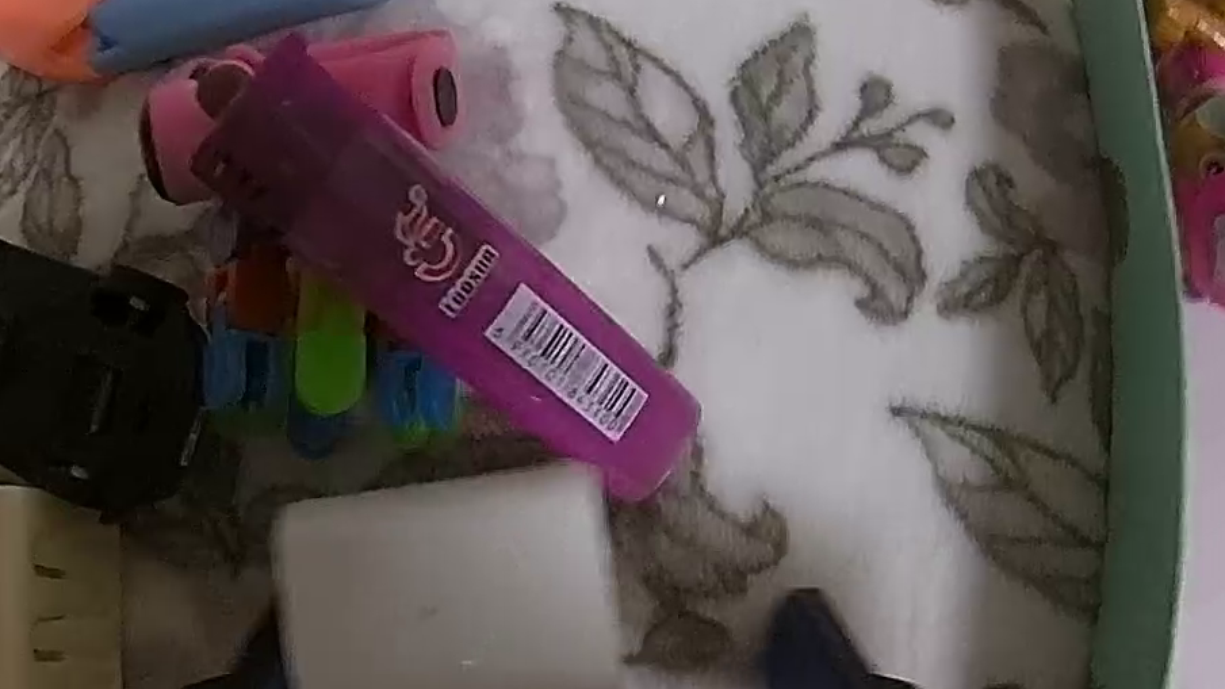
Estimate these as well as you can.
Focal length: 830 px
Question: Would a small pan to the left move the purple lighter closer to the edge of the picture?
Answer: no

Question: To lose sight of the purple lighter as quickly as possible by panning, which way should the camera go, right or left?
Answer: right

